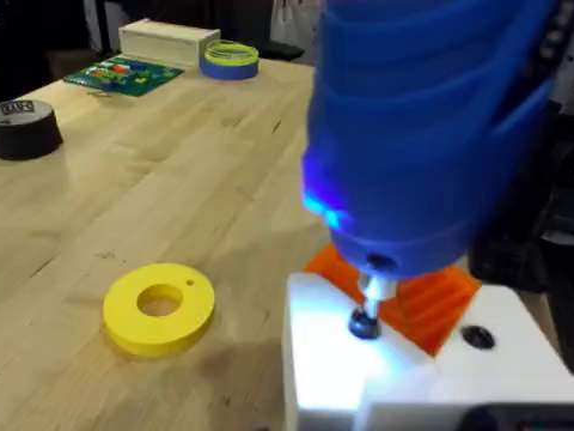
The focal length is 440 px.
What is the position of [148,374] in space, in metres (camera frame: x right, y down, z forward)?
(-0.101, 0.116, 0.313)

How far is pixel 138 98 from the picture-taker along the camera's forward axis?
74.0cm

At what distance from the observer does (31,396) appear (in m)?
0.290

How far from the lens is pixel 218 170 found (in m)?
0.563

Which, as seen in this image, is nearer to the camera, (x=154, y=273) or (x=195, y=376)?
(x=195, y=376)

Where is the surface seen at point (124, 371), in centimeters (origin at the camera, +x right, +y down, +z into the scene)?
(-11.8, 11.4, 31.2)

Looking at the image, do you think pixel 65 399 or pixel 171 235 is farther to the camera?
pixel 171 235

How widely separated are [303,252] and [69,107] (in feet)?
1.608

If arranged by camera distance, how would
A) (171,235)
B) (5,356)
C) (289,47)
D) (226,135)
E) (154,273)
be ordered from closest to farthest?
1. (5,356)
2. (154,273)
3. (171,235)
4. (226,135)
5. (289,47)

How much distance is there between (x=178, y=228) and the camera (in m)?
0.459

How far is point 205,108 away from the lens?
28.67 inches

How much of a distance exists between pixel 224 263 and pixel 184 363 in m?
0.115

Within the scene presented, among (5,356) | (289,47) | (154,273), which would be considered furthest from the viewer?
(289,47)

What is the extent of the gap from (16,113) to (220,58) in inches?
16.42

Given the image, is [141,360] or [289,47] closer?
[141,360]

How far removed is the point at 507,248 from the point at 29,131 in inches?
22.11

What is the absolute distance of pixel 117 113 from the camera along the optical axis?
687mm

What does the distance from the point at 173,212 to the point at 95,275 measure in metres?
0.119

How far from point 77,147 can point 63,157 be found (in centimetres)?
3.0

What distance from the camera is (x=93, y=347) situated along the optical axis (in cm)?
32.7

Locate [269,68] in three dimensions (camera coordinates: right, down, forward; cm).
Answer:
(-3.7, -31.2, 92.9)

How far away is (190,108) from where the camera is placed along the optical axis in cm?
72.3

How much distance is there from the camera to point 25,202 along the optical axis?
1.547ft
